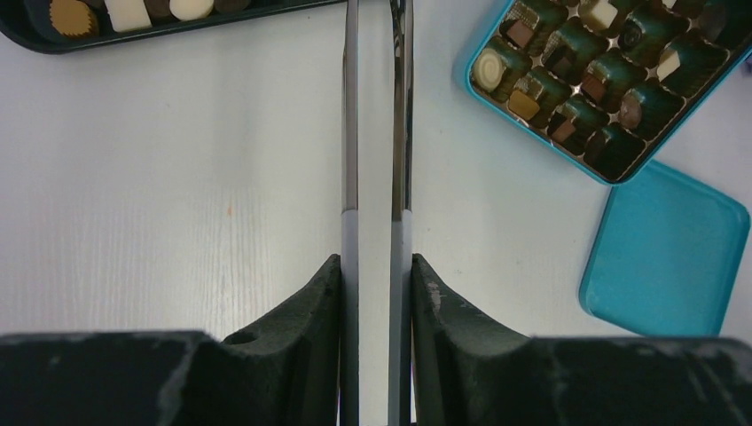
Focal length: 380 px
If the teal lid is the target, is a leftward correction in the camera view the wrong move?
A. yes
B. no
A.
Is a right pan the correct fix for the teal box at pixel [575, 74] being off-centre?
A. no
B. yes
B.
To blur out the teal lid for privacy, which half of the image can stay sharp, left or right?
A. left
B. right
A.
